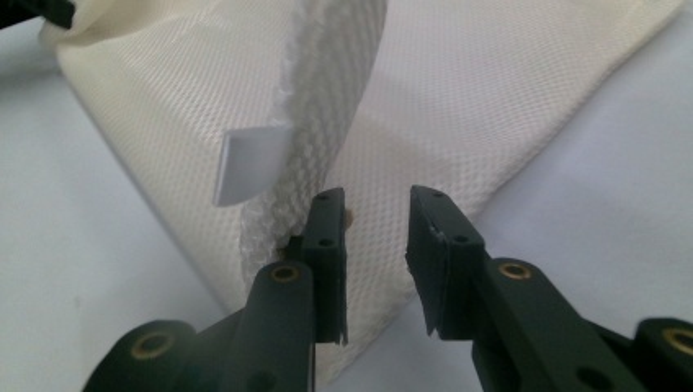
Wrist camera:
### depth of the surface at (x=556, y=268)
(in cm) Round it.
Somewhere near 14 cm.

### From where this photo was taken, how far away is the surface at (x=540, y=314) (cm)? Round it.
I'd estimate 6 cm.

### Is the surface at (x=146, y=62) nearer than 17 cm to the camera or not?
No

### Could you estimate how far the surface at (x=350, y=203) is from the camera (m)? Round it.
It's about 0.17 m away.

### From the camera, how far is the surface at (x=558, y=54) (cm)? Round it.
Roughly 22 cm from the viewpoint.

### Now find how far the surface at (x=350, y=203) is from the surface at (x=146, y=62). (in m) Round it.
About 0.20 m.

